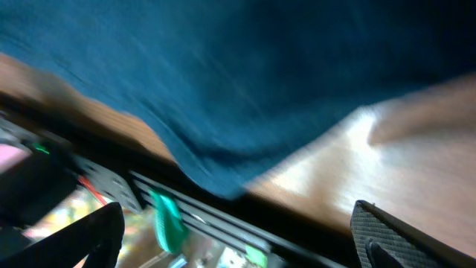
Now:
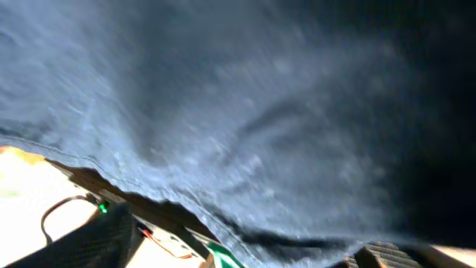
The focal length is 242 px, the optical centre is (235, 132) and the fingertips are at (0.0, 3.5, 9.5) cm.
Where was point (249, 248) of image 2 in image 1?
[202, 161]
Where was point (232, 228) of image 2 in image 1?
[190, 147]
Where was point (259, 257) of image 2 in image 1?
[210, 170]
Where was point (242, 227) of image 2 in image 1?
[199, 145]
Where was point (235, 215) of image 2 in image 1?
[195, 133]
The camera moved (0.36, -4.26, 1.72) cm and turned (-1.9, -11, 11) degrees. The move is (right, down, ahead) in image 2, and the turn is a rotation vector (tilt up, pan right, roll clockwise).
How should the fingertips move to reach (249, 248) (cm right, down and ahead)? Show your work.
Match in image 1: (202, 161)
Lens distortion: small
Corrected for the turn = (202, 161) rotated by (1.9, 11, -11) degrees = (254, 154)
Shift in y = 154 - 248 = -94 px
Pixels from centre = 154 - 132 = 22 px
Depth = (focal length * move down - pixels from centre * move ahead) / shift = (242 * (-4.26) - 22 * 1.72) / (-94) = (-1030.92 - 37.84) / (-94) = -1068.76 / (-94) = 11.4 cm
Right of the camera = (x - centre x) * depth / focal length = (249 - 235) * 11.4 / 242 = 0.7 cm
Down from the camera = (y - centre y) * depth / focal length = (248 - 132) * 11.4 / 242 = 5.5 cm
From the fingertips = (right, down, depth) - fingertips = (0.7, 5.5, 11.4) - (0.0, 3.5, 9.5) = (0.7, 2.0, 1.9) cm
Between the fingers? no
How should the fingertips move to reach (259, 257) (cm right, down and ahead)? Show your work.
Match in image 1: (210, 170)
Lens distortion: small
Corrected for the turn = (210, 170) rotated by (1.9, 11, -11) degrees = (263, 161)
Shift in y = 161 - 257 = -96 px
Pixels from centre = 161 - 132 = 29 px
Depth = (focal length * move down - pixels from centre * move ahead) / shift = (242 * (-4.26) - 29 * 1.72) / (-96) = (-1030.92 - 49.88) / (-96) = -1080.8 / (-96) = 11.3 cm
Right of the camera = (x - centre x) * depth / focal length = (259 - 235) * 11.3 / 242 = 1.1 cm
Down from the camera = (y - centre y) * depth / focal length = (257 - 132) * 11.3 / 242 = 5.8 cm
From the fingertips = (right, down, depth) - fingertips = (1.1, 5.8, 11.3) - (0.0, 3.5, 9.5) = (1.1, 2.3, 1.8) cm
Between the fingers? no
